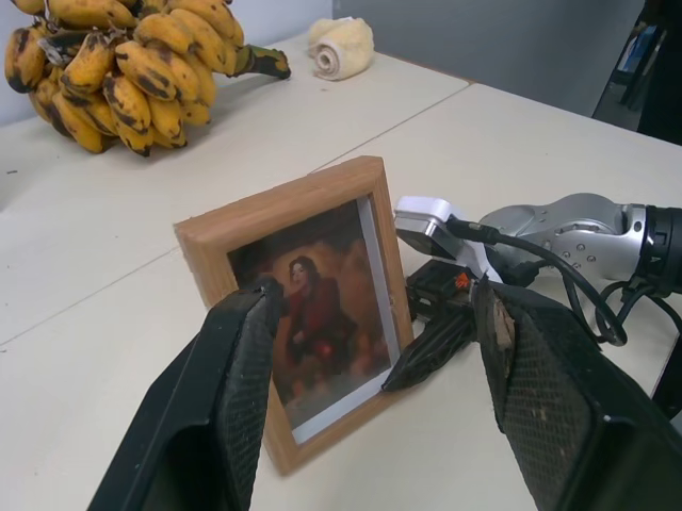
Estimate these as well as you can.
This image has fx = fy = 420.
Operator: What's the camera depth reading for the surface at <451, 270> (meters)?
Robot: roughly 0.307 metres
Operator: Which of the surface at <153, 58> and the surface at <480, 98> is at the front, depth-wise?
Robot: the surface at <153, 58>
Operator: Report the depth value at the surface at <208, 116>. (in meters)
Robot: roughly 0.529 metres
